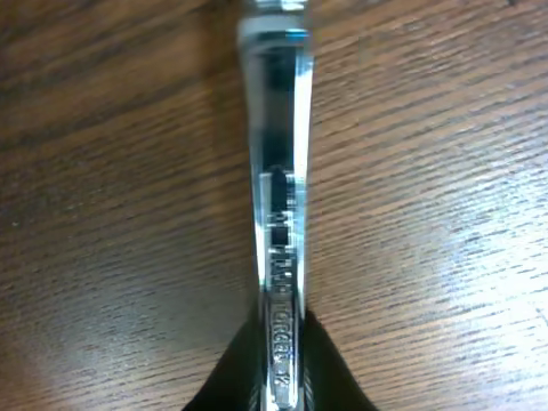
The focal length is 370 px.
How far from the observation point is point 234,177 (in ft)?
0.273

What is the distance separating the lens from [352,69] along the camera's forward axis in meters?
0.075

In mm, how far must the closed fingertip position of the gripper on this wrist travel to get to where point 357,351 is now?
22

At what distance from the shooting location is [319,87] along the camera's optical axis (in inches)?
2.99

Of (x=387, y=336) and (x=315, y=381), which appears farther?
(x=387, y=336)

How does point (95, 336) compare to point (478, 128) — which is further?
point (95, 336)

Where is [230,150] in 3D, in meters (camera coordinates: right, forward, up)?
(-0.010, 0.081, 0.012)

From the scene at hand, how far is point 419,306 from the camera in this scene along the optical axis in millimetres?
93

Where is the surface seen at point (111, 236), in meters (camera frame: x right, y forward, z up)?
(-0.039, 0.090, -0.008)

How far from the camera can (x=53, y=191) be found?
0.086 m

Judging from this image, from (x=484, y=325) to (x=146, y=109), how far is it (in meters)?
0.098

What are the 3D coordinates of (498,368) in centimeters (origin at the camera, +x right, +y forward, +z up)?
(6.1, 9.9, -4.4)

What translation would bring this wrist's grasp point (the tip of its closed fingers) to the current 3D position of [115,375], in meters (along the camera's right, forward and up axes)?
(-0.047, 0.010, -0.013)

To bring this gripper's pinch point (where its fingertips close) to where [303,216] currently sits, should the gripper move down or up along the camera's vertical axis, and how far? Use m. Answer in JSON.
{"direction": "up", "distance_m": 0.032}

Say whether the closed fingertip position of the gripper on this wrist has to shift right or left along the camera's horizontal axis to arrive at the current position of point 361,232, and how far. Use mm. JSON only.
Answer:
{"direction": "right", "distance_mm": 19}

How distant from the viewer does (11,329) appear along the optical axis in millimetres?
101

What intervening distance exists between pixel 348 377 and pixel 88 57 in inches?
3.14

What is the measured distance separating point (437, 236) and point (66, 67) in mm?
90

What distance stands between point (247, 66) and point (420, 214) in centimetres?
5.0

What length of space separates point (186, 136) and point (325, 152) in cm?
3.0

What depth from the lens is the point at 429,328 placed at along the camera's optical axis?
95 millimetres

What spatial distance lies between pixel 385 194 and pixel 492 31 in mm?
38

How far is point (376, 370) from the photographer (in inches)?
3.97

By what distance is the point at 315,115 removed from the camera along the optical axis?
7.8 centimetres
